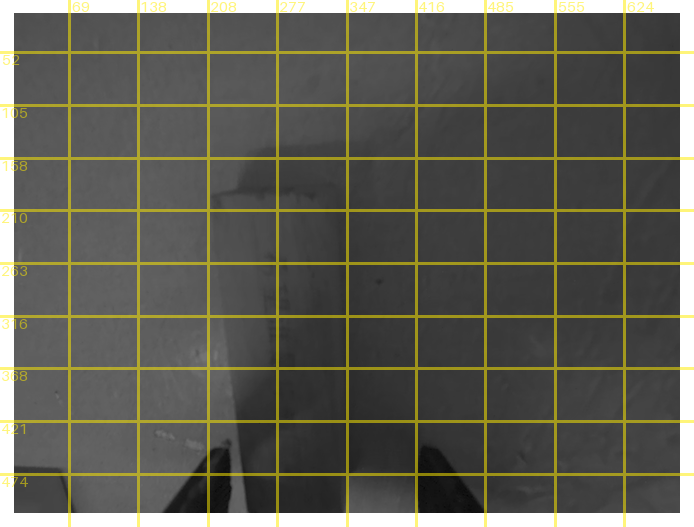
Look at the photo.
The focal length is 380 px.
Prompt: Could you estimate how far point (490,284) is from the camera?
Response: 88 mm

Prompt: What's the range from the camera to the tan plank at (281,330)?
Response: 78 mm

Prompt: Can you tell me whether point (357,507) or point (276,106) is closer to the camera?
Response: point (276,106)

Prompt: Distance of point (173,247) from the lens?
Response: 94 mm

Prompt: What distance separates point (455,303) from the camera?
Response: 90 mm

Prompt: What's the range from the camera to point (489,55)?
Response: 76 mm

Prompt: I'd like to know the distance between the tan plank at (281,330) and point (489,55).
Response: 66 mm

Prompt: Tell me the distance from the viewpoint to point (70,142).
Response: 90 mm

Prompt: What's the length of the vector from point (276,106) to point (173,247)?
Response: 42 mm

